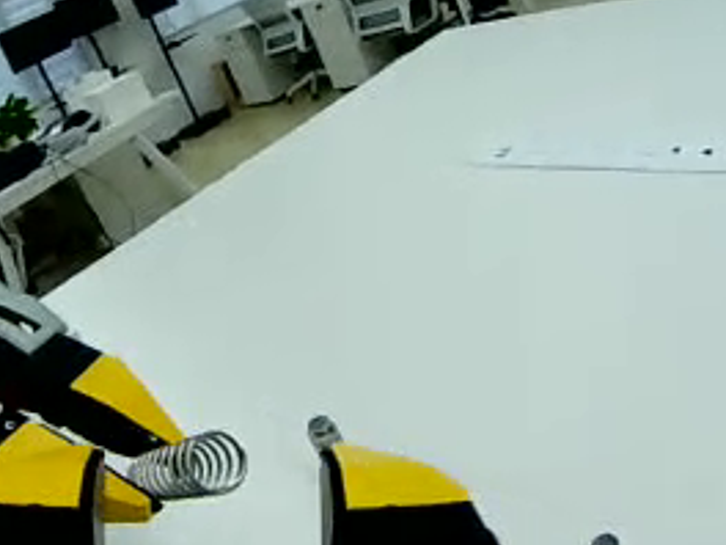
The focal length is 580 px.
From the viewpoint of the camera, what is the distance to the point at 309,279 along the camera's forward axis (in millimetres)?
554

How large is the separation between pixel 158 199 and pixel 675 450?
2973 mm

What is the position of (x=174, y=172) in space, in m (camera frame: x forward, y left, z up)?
(2.398, 0.816, 0.433)

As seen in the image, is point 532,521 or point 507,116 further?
point 507,116

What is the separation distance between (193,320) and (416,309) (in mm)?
236

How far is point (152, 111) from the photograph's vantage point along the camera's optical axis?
222.6 cm

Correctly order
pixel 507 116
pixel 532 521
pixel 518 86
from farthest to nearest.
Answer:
pixel 518 86 > pixel 507 116 > pixel 532 521

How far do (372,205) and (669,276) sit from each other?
35.1 cm

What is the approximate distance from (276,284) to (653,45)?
0.617 metres

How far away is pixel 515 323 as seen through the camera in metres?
0.397

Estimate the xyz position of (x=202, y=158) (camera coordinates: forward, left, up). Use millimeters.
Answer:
(4178, 1203, 857)

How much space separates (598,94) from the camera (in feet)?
2.132

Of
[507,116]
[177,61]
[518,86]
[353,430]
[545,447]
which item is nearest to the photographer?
[545,447]

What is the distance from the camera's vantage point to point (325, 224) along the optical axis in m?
0.645

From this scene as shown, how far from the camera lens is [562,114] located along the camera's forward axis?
647 millimetres

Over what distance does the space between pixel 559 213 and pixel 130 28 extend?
4.967 meters

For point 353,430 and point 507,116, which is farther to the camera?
point 507,116

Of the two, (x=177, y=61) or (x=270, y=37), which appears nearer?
(x=270, y=37)

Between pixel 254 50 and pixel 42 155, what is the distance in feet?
9.497

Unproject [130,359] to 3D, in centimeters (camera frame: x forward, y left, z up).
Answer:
(53.2, 22.2, -9.0)

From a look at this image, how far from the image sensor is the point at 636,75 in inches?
25.59

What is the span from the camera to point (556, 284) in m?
0.412

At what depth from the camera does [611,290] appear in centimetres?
38.2
